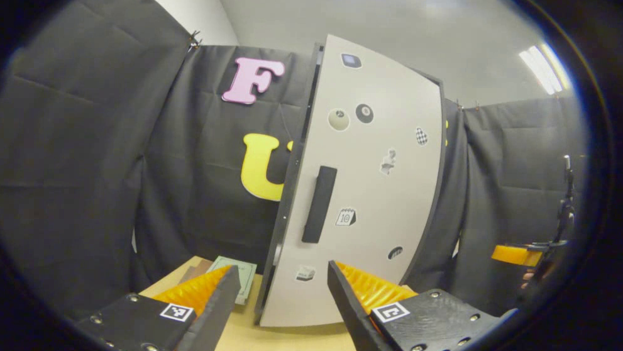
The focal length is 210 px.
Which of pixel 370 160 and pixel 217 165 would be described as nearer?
pixel 370 160

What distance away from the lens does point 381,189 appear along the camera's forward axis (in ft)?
1.344

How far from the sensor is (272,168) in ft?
2.869

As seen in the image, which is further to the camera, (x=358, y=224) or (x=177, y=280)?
(x=177, y=280)

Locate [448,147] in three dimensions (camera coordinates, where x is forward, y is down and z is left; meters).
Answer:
(0.918, -0.161, -0.768)

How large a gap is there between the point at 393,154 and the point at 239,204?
0.690 metres

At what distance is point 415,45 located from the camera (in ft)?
4.812

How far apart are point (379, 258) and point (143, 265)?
1195mm

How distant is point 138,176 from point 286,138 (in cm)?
76.2

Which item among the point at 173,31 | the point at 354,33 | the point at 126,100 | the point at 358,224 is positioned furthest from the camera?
the point at 354,33

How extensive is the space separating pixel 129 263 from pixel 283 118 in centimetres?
119.9

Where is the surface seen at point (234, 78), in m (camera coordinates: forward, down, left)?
(0.884, -0.577, 0.391)

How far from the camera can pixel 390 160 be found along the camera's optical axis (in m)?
0.412

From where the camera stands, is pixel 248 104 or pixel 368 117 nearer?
pixel 368 117

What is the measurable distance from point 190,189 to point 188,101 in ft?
1.683

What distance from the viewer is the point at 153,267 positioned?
0.751 metres

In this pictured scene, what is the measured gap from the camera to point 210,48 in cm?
86.7

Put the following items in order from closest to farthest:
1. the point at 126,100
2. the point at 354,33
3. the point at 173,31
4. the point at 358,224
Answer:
the point at 358,224
the point at 126,100
the point at 173,31
the point at 354,33

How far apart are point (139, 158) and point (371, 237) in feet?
3.377

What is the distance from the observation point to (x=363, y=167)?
0.405 metres

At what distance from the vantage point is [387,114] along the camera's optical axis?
1.350ft

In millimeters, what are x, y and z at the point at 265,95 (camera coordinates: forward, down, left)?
(906, -448, 219)

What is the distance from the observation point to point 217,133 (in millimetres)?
850
